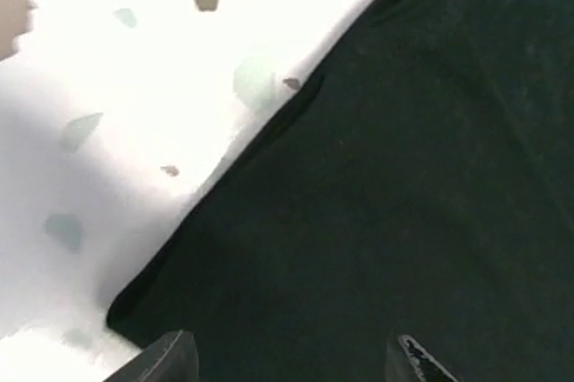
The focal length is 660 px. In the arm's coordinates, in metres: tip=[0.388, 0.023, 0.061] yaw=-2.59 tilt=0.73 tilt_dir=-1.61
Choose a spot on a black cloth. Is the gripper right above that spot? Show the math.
Black cloth: pixel (563, 165)
Where the gripper would land: (219, 285)
Gap right in the image: about 0.131 m
Gap up in the image: about 0.028 m
Image right, in the arm's axes = (cos(yaw), sin(yaw)) = (cos(-2.59), sin(-2.59)) = (-0.852, -0.524)
Image up, in the arm's axes = (-sin(yaw), cos(yaw)) = (0.524, -0.852)
Move = gap right * image right + gap up * image up = 0.131 * (-0.852, -0.524) + 0.028 * (0.524, -0.852) = (-0.097, -0.093) m
New position = tip + move = (0.388, 0.023) + (-0.097, -0.093) = (0.291, -0.070) m
Length of the move = sqrt((-0.097)^2 + (-0.093)^2) = 0.134 m
Lined up (within 0.02 m)? 0.134 >= 0.02, so no
